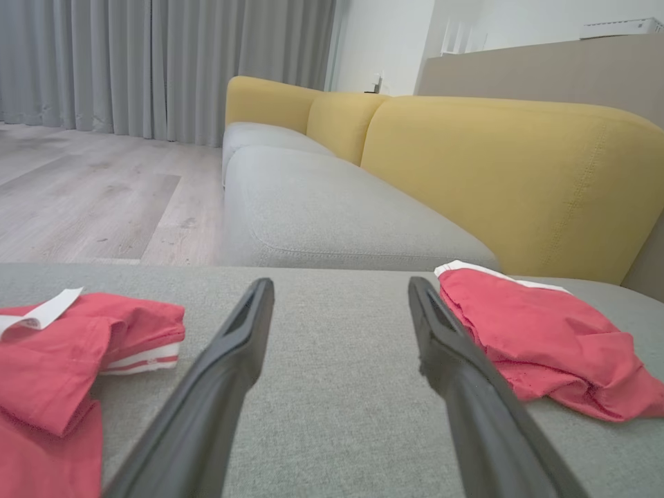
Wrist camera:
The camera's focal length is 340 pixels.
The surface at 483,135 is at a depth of 88 cm.
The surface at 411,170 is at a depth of 120 cm.
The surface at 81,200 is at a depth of 150 cm.
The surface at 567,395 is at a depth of 24 cm.
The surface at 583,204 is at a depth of 65 cm.
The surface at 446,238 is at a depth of 71 cm.
